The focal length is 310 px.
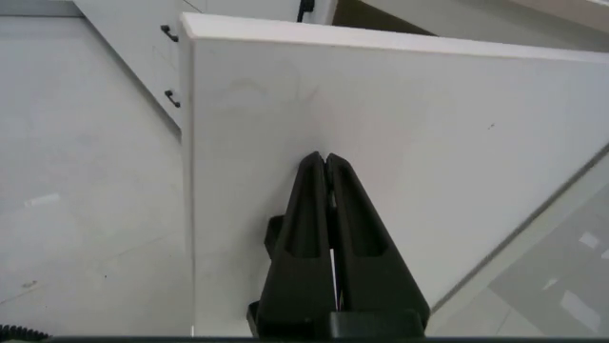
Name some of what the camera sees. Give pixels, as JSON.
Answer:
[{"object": "open door", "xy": [429, 124]}]

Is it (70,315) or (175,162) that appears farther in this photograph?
(175,162)

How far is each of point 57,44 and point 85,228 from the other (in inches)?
49.55

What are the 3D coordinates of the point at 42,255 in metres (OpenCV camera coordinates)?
(-0.637, 0.203, 0.741)

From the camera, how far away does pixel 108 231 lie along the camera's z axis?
2.706ft

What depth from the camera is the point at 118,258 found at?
773 millimetres

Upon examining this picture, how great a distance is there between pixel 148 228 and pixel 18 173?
0.45m

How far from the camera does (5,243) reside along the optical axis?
2.446 feet

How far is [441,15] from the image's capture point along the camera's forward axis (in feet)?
1.12

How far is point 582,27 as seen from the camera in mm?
256

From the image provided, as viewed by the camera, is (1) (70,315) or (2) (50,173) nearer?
(1) (70,315)

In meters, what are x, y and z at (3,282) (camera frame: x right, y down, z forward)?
(-0.672, 0.246, 0.682)

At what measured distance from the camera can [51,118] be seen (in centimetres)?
111.9

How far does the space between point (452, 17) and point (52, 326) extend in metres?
0.90

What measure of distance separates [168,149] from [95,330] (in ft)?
2.04

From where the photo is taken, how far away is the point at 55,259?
74.0 cm

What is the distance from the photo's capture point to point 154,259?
0.79m
